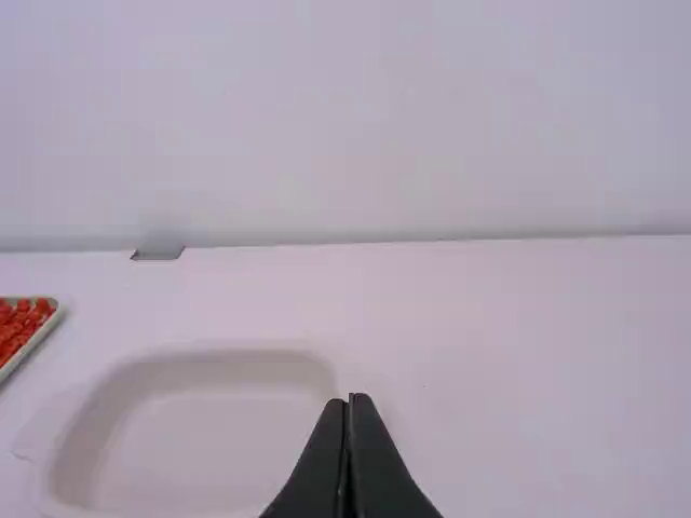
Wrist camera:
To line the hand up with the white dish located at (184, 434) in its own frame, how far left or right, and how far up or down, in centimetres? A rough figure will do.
left 12 centimetres, down 18 centimetres
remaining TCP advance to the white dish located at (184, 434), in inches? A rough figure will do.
approximately 6 inches
